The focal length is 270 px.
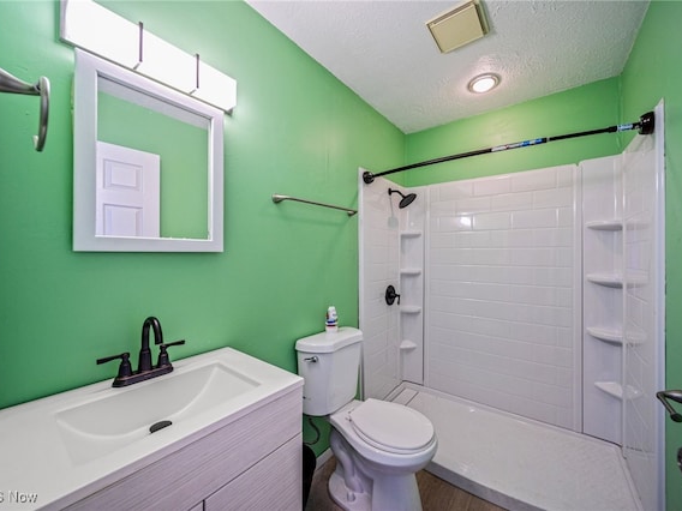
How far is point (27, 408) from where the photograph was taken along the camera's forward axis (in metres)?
0.74

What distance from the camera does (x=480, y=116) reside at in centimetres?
207

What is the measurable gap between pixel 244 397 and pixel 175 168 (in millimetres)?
843

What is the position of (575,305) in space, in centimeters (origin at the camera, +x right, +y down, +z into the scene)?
(153, 32, 170)

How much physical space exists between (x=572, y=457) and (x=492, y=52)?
7.66 ft

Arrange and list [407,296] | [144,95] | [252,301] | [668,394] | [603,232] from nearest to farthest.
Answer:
[668,394], [144,95], [252,301], [603,232], [407,296]

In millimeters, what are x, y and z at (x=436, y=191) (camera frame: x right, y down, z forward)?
(805, -536, 2243)

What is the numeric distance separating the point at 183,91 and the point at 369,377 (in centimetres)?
190

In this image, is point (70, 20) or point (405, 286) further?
point (405, 286)

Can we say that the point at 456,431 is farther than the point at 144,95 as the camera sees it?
Yes

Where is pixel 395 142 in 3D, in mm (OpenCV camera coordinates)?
(482, -977, 2337)

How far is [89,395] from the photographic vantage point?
2.64 ft

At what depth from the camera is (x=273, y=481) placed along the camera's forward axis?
32.1 inches

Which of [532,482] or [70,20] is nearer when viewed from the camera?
[70,20]

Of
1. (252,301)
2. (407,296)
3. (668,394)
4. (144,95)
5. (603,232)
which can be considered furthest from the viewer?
(407,296)

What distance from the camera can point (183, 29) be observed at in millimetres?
1061

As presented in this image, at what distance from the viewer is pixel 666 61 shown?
0.91 m

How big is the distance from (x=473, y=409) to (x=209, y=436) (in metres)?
2.04

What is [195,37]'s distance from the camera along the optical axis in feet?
3.58

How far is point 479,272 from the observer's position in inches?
80.8

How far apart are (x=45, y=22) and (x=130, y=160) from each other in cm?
38

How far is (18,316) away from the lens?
0.76 metres

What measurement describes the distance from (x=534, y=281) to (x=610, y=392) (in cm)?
74
